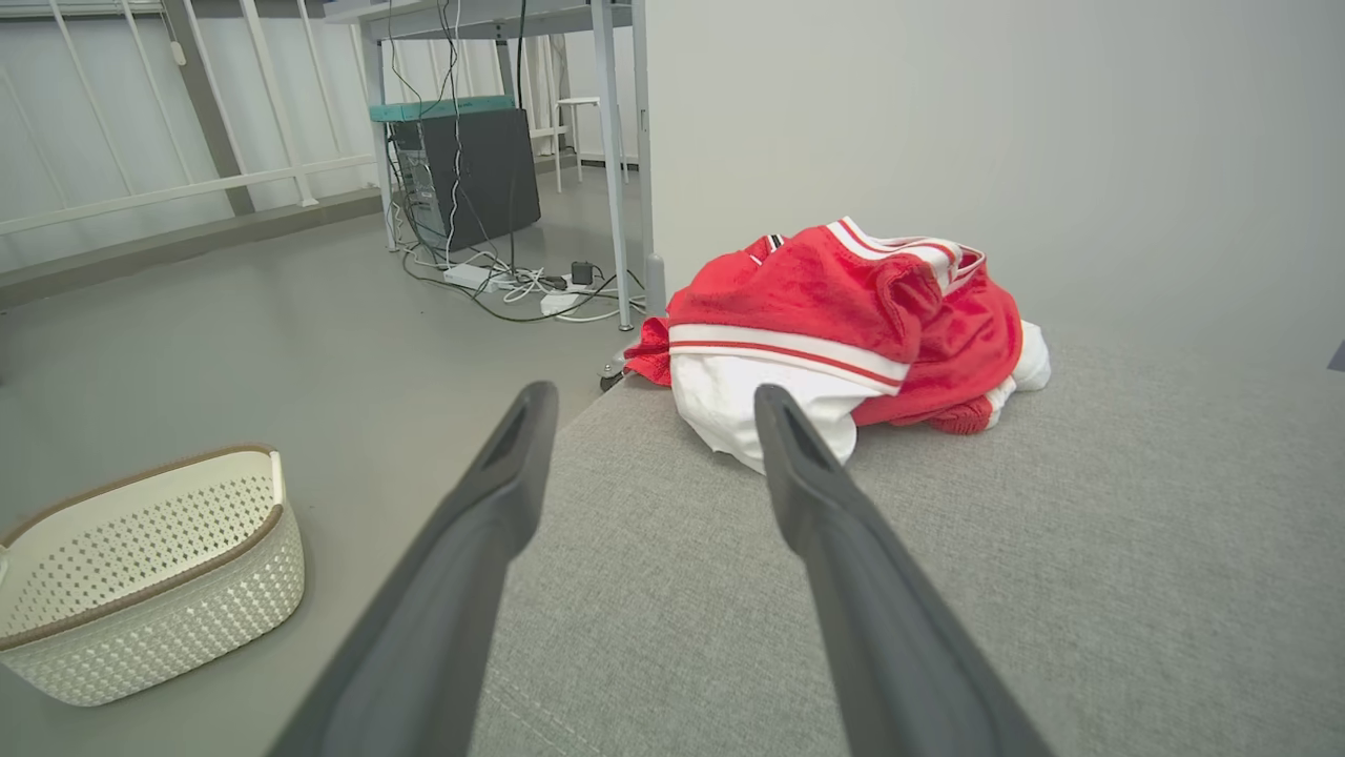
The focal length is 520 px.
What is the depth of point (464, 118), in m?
1.813
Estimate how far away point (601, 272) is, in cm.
173.0
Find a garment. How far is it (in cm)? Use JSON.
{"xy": [847, 316], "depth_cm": 26.9}
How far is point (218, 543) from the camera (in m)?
0.749
